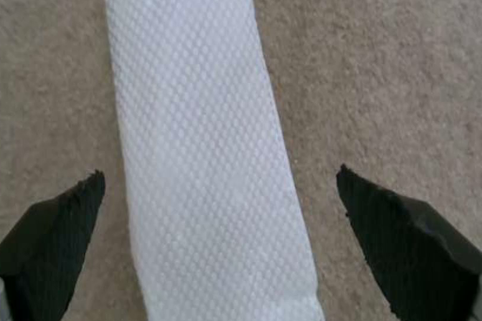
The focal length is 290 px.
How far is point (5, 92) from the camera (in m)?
0.166
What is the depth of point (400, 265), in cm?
8.9
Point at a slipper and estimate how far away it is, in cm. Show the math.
Pixel: (211, 205)
Edges: (126, 184), (287, 155)
Size in pixels = sqrt((287 - 126)**2 + (184 - 155)**2) = 164 px
True size ~ 9.8 cm
Depth = focal length * true size / size in pixels = 290 * 9.8 / 164 = 17.3 cm
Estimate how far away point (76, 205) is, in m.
0.097
